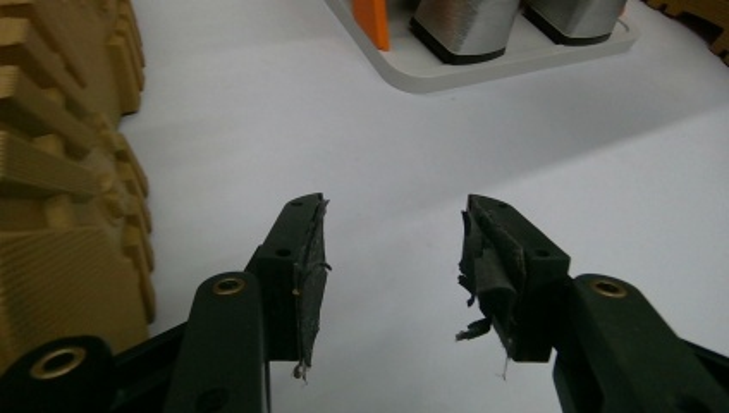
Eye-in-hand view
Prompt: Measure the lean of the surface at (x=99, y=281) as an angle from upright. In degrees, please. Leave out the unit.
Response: 2

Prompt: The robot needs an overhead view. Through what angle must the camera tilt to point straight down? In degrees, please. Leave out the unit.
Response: 36

